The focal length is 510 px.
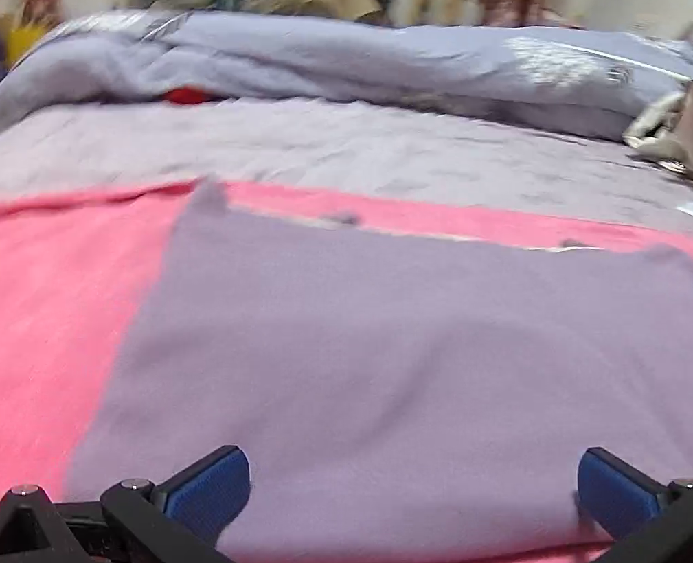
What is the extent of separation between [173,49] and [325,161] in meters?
0.496

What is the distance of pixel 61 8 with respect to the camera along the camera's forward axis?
180.2cm

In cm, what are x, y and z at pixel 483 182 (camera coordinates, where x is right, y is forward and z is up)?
(14.6, 54.0, 11.0)

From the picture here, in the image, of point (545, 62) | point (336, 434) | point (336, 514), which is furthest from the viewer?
point (545, 62)

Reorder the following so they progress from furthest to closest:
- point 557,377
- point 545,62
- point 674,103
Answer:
point 545,62 > point 674,103 > point 557,377

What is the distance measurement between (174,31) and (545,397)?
90.2 centimetres

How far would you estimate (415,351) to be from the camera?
0.202m

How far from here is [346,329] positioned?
0.205m

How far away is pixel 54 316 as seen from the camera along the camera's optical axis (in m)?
0.229

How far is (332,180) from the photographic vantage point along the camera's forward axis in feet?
1.583

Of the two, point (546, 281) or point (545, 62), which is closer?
point (546, 281)

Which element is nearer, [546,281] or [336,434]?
[336,434]

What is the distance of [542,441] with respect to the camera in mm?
170

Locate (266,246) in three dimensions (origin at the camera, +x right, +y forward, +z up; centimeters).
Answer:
(-4.3, 27.7, 1.9)

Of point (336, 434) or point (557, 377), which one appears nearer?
point (336, 434)

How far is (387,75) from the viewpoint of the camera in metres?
0.882

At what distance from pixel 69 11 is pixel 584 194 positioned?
232.2 cm

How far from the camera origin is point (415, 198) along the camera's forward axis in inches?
18.24

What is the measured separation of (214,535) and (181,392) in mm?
73

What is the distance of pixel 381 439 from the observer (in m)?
0.169

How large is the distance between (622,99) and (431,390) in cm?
96.5

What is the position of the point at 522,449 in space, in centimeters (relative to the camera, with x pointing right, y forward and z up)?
(6.1, 16.6, -5.9)

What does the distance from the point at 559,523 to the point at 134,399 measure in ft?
0.495
